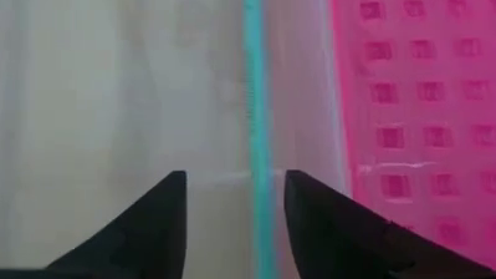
1. In this wrist-cam shot, is the thin turquoise pen on the left or the right side of the fingers?
A: right
B: left
A
2. For the gripper to line up with the thin turquoise pen, what vertical move in the end effector's frame is needed?
A: 0.042 m up
B: 0.042 m down
B
3. Quick check: fingertips to the thin turquoise pen, along the approach axis, how far?
0.011 m
